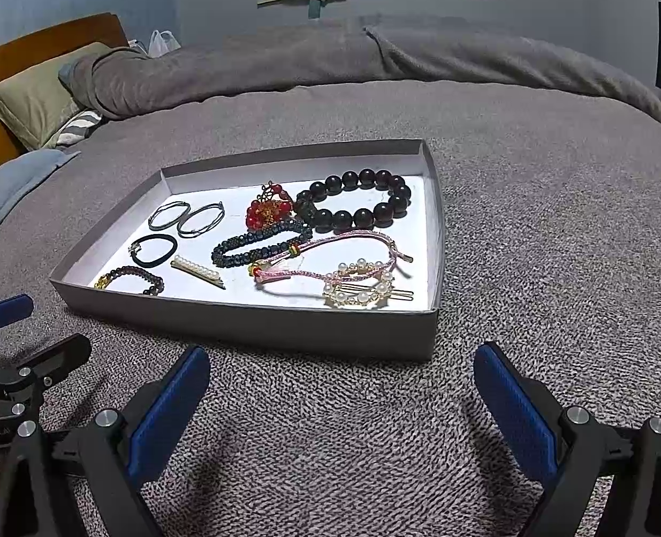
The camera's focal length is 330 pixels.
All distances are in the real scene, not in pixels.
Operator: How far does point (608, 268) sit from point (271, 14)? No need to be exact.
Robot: 2407 mm.
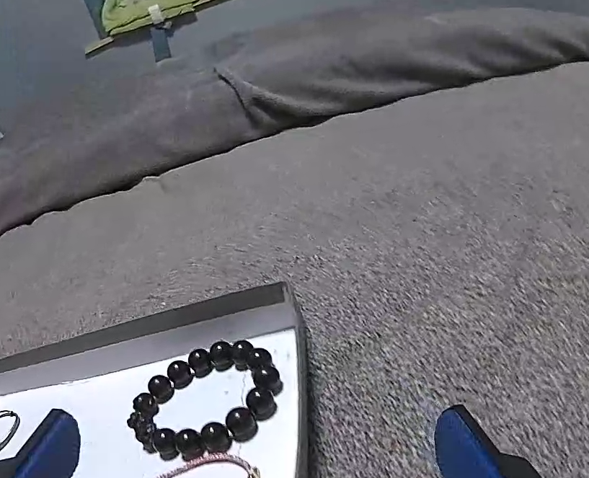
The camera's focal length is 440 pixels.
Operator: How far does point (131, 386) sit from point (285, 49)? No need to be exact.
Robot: 632 mm.
